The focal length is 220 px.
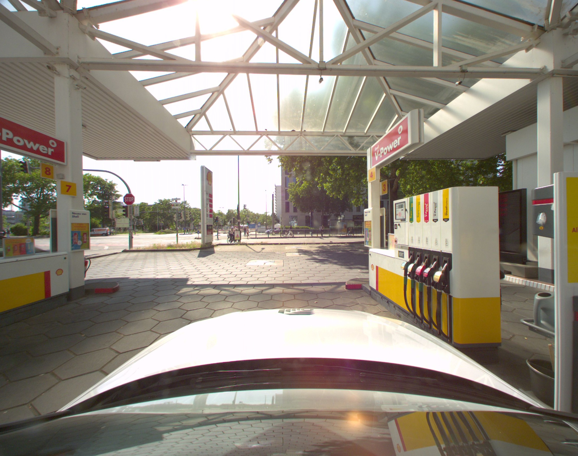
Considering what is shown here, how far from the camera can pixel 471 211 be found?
7.96ft

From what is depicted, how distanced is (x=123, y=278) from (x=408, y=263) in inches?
301

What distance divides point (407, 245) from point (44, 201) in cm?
6840

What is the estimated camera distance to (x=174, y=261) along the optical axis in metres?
9.67

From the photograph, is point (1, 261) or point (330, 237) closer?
point (1, 261)

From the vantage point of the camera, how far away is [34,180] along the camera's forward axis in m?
43.0

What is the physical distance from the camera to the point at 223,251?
13.4 metres

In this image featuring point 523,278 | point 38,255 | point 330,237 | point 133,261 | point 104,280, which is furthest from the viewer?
point 330,237

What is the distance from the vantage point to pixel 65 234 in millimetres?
4582

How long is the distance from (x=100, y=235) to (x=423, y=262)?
6272 cm

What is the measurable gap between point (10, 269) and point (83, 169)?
2389mm

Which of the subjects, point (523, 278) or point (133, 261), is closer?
point (523, 278)

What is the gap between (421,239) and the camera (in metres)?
2.88

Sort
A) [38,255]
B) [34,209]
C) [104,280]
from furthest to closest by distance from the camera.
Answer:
1. [34,209]
2. [104,280]
3. [38,255]

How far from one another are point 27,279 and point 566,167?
1183 centimetres

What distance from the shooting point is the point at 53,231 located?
14.8ft

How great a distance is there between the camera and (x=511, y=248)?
6188mm

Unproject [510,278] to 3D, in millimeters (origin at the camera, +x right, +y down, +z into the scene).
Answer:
(5766, 1358, 5723)

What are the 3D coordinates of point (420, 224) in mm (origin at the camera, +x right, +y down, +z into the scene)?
(1697, -21, 2872)

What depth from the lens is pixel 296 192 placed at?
53.9 metres

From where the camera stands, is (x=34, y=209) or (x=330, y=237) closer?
(x=330, y=237)

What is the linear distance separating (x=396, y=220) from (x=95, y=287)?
6.73 meters

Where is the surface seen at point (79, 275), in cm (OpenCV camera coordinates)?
(-465, 105, 470)
